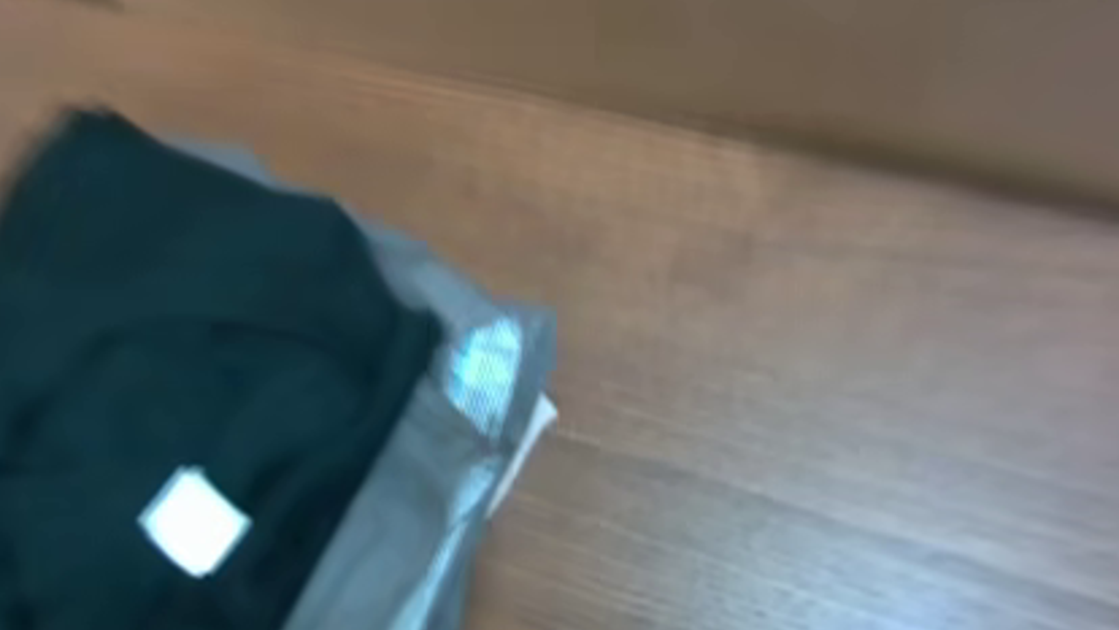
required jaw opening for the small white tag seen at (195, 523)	3.4 cm
